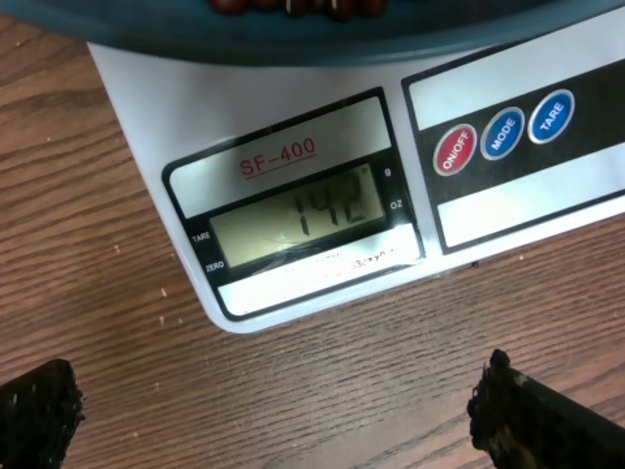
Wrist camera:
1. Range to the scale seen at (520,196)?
Close to 5.3 in.
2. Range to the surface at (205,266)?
Close to 5.3 in.
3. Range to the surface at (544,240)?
Close to 6.1 in.
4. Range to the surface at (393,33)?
Close to 3.1 in.
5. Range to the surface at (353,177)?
Close to 5.0 in.
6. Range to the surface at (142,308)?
Close to 6.0 in.
